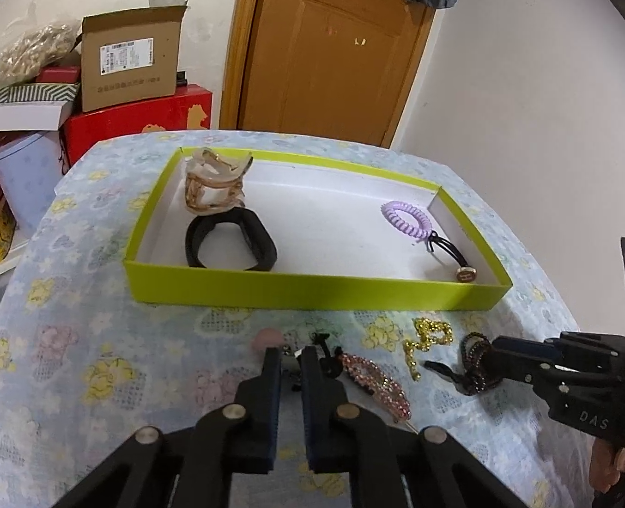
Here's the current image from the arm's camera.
Query: What depth does the camera see the spot at (78, 252) at in centimeters? No need to be exact.
Result: 15 centimeters
Query: What depth does the camera see the spot at (475, 393) at in centimeters? No need to be exact.
Result: 15 centimeters
Query: What depth does the camera see the spot at (77, 303) at in centimeters? No need to be exact.
Result: 13 centimeters
Query: What depth does the camera see the spot at (315, 278) at in centimeters? No need to be exact.
Result: 15 centimeters
Query: What depth does the camera see the spot at (497, 140) at in centimeters? No need to be exact.
Result: 97 centimeters
Query: What depth does the camera see the spot at (485, 85) at in centimeters? No need to be exact.
Result: 92 centimeters
